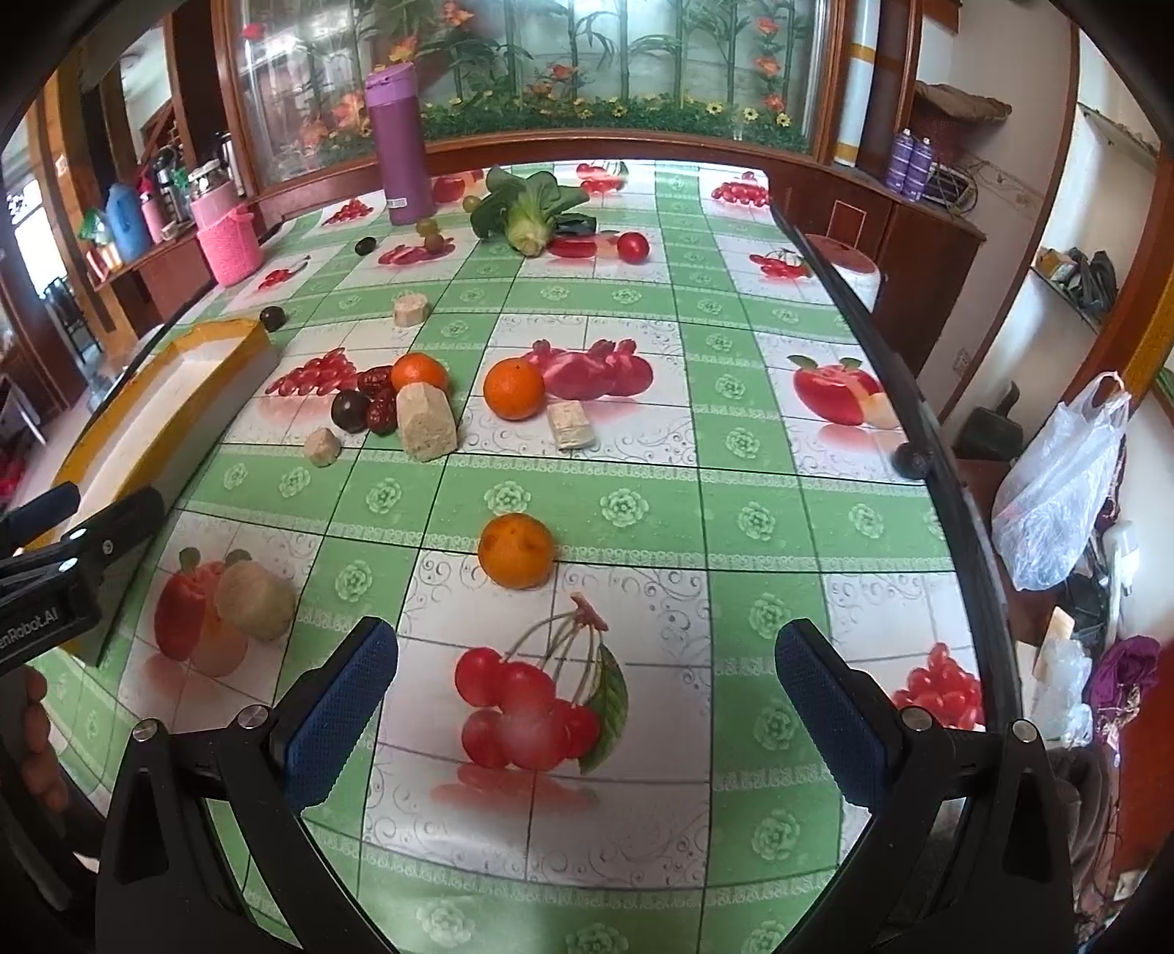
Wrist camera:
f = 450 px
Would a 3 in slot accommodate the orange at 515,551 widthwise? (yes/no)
Yes.
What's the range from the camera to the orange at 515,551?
Around 7.0 in.
